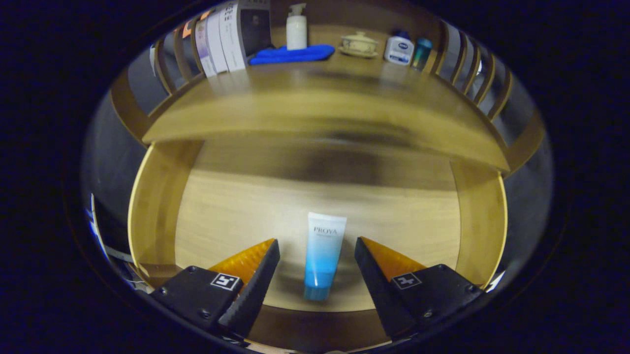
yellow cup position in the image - yellow cup not visible
wooden countertop position in the image - (315, 105)
